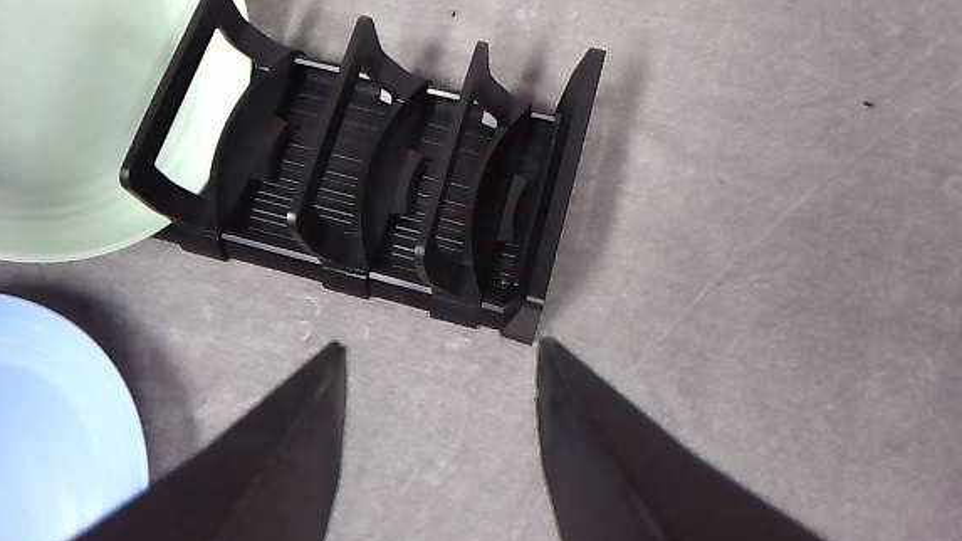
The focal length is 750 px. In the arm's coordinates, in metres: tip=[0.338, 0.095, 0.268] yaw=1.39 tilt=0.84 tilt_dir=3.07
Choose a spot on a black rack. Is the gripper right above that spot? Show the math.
Black rack: pixel (363, 178)
Going straight down, the gripper lands at: (495, 490)
Gap right in the image ≈ -0.058 m
Gap up in the image ≈ 0.132 m
Image right, in the arm's axes = (cos(yaw), sin(yaw)) = (cos(1.39), sin(1.39)) = (0.180, 0.984)
Image up, in the arm's axes = (-sin(yaw), cos(yaw)) = (-0.984, 0.180)
Move = gap right · image right + gap up · image up = -0.058 · (0.180, 0.984) + 0.132 · (-0.984, 0.180) = (-0.140, -0.033) m
New position = tip + move = (0.338, 0.095) + (-0.140, -0.033) = (0.198, 0.062) m
Distance to move = √((-0.140)² + (-0.033)²) = 0.144 m
Lined up (within 0.02 m)? 0.144 ≥ 0.02, so no
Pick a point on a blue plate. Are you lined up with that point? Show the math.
Blue plate: pixel (12, 417)
Going straight down, the gripper lands at: (495, 490)
Gap right in the image ≈ -0.225 m
Gap up in the image ≈ 0.029 m
Image right, in the arm's axes = (cos(yaw), sin(yaw)) = (cos(1.39), sin(1.39)) = (0.180, 0.984)
Image up, in the arm's axes = (-sin(yaw), cos(yaw)) = (-0.984, 0.180)
Move = gap right · image right + gap up · image up = -0.225 · (0.180, 0.984) + 0.029 · (-0.984, 0.180) = (-0.069, -0.216) m
New position = tip + move = (0.338, 0.095) + (-0.069, -0.216) = (0.269, -0.121) m
Distance to move = √((-0.069)² + (-0.216)²) = 0.227 m
Lined up (within 0.02 m)? 0.227 ≥ 0.02, so no
